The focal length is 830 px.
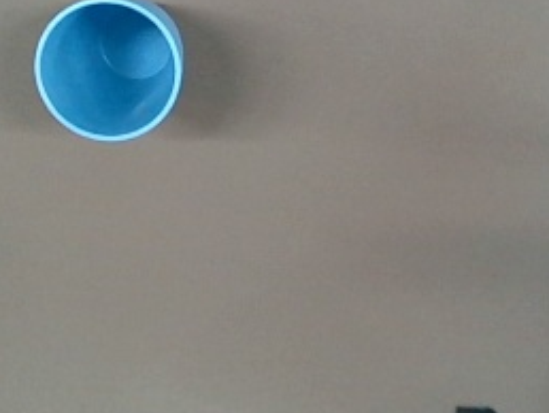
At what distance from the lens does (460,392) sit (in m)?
0.631

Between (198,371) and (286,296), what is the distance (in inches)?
3.46

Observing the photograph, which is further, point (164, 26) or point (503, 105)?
point (503, 105)

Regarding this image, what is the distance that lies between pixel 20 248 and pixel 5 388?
114mm

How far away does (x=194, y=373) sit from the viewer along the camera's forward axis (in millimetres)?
622

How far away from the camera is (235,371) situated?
62.3 centimetres

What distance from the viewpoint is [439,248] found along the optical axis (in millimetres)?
591

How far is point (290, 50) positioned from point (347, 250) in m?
0.149

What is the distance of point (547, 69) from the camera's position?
0.547 m

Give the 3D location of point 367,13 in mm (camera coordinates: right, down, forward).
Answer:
(61, -127, 533)

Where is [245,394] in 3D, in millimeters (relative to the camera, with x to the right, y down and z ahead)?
(-21, 139, 629)

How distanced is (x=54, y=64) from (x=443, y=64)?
0.253 m

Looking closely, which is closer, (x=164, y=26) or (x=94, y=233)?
(x=164, y=26)

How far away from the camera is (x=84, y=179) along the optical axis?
1.870 feet

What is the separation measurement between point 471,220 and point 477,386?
0.437ft

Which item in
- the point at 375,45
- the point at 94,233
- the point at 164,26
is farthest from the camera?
the point at 94,233

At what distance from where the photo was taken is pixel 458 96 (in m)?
0.553

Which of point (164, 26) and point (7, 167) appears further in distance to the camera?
point (7, 167)

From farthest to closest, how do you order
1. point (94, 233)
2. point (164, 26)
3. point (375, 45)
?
point (94, 233) → point (375, 45) → point (164, 26)

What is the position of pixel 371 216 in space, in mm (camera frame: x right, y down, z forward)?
(68, 6, 582)

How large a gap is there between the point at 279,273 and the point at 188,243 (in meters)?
0.069

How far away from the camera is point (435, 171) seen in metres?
0.571

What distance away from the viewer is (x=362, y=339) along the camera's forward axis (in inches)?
24.22
